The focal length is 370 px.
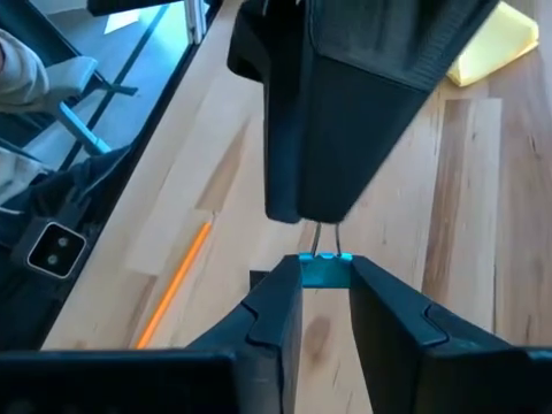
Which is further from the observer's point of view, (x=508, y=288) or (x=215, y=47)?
(x=215, y=47)

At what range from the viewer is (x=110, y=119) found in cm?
207.1

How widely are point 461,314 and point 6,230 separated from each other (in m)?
0.688

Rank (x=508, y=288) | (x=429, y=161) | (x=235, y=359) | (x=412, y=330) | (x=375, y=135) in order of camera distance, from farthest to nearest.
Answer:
(x=429, y=161) > (x=508, y=288) > (x=375, y=135) > (x=412, y=330) > (x=235, y=359)

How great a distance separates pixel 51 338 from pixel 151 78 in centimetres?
202.3

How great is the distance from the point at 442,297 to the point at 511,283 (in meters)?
0.043

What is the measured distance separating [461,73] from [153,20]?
8.551 feet

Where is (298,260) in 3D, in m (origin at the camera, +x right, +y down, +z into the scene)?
(0.006, 0.014, 0.101)

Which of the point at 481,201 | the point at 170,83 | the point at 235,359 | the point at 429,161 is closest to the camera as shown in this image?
the point at 235,359

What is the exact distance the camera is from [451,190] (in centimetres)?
27.7

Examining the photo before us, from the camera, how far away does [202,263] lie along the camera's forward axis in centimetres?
32.7

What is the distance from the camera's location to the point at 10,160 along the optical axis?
0.727 meters

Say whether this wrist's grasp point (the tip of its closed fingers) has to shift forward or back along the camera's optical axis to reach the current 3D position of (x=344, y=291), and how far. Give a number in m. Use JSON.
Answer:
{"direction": "forward", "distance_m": 0.161}

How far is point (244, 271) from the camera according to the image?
1.012 feet

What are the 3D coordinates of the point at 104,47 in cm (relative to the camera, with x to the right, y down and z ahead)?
(-114.1, -106.0, 252.8)

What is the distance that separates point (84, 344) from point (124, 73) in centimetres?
226.4

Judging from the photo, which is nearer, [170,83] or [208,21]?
[170,83]

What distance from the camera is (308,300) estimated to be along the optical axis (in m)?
0.276

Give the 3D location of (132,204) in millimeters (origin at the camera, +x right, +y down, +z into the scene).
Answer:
(-149, -3, 397)

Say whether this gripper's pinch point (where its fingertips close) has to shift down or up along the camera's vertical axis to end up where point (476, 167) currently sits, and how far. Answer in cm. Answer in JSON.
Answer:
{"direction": "up", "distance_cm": 4.9}

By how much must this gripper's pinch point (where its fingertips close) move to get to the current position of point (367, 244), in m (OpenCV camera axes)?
(0.054, 0.010, 0.173)

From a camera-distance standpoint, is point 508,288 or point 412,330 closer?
point 412,330

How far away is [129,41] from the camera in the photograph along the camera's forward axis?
2.434m

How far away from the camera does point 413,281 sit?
0.256 meters

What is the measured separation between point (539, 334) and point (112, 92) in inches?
94.05

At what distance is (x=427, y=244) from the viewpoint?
10.41 inches

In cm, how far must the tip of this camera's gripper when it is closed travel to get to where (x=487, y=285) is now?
18.0
